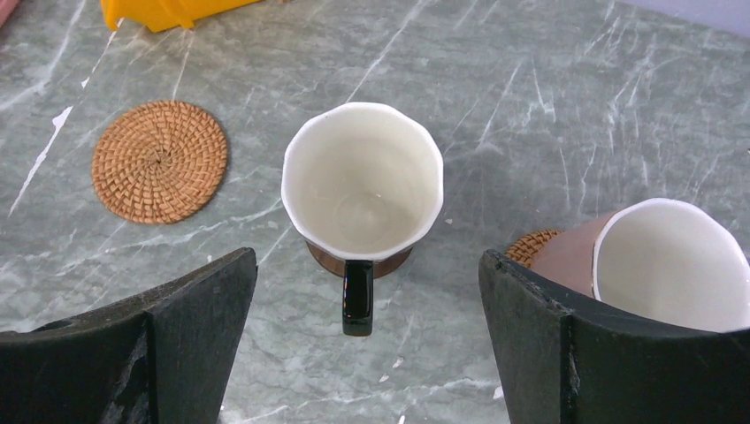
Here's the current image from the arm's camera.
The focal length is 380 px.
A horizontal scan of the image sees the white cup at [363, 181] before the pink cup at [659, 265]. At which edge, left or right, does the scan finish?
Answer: Right
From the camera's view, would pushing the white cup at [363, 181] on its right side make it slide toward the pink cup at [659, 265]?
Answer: No
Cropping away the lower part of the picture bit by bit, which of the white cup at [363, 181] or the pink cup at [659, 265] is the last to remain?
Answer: The white cup
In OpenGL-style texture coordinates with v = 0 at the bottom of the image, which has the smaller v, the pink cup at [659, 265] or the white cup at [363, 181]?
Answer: The pink cup
